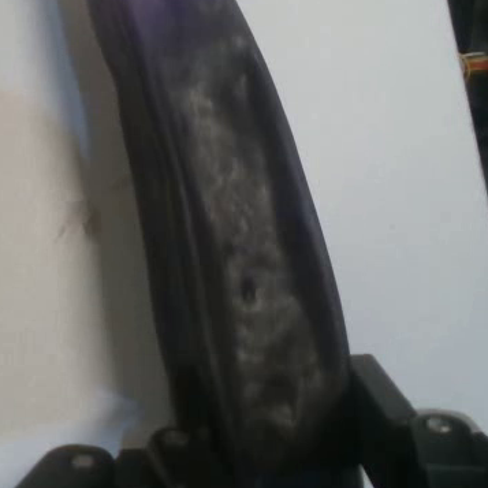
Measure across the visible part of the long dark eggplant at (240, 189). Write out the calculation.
Actual size ≈ 3.6 cm
Edge pixels: (139, 212), (303, 175)
Size in pixels = √((303 - 139)² + (212 - 175)²) = 168 px
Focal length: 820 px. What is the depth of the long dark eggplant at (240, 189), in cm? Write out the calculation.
Depth = focal length · actual size / size in pixels = 820 · 3.6 / 168 = 17.6 cm
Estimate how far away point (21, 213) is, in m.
0.218
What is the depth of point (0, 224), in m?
0.216
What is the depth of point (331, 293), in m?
0.170
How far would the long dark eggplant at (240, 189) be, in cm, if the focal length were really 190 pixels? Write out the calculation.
Depth = focal length · actual size / size in pixels = 190 · 3.6 / 168 = 4.1 cm
